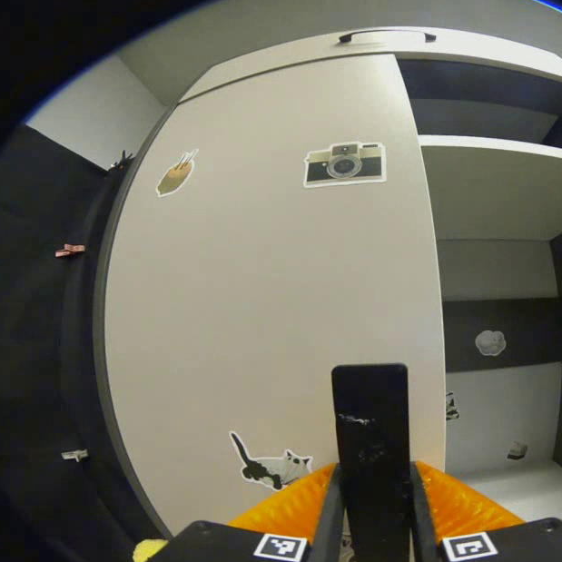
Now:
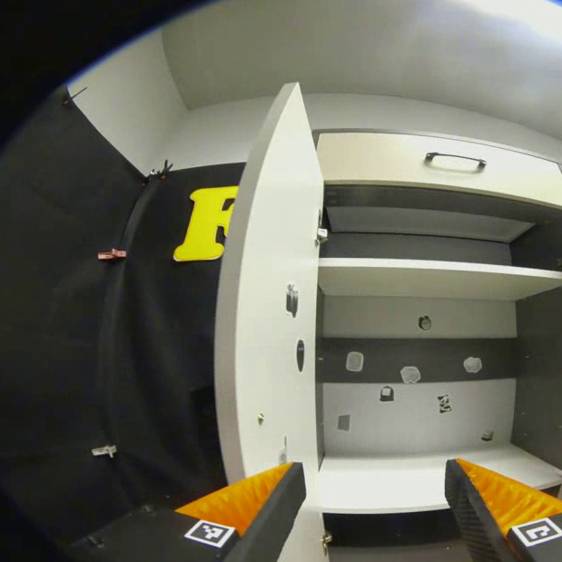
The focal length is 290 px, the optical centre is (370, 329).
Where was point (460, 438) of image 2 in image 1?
[476, 456]
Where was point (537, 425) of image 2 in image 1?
out of view
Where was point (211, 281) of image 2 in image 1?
hidden
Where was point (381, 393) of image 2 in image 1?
hidden
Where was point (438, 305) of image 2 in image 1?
hidden
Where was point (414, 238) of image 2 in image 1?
hidden
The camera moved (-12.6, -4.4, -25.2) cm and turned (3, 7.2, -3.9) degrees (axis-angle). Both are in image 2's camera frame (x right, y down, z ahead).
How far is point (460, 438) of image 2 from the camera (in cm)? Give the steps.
Match in image 1: (476, 456)
Lens distortion: too large to triangulate
Estimated depth ≈ 70.3 cm
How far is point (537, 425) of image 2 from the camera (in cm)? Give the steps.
Match in image 1: out of view, so can't triangulate
Estimated depth ≈ 56.9 cm
